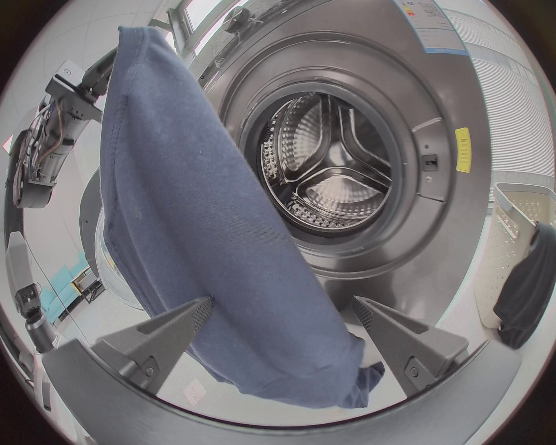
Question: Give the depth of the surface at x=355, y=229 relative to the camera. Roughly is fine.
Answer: Roughly 12 inches from the viewpoint.

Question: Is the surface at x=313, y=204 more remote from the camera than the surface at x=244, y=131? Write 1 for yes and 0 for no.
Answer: 1

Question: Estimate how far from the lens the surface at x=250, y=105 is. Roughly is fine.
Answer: Roughly 9 inches from the viewpoint.

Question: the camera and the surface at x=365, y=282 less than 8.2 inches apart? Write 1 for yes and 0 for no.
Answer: 0

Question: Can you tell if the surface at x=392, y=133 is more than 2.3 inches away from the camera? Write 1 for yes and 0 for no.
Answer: 1

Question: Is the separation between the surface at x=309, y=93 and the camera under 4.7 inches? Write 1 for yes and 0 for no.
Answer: 0

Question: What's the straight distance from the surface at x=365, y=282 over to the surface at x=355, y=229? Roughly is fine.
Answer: ~5 inches

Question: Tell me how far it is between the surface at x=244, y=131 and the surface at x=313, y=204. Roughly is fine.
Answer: It's about 15 inches.

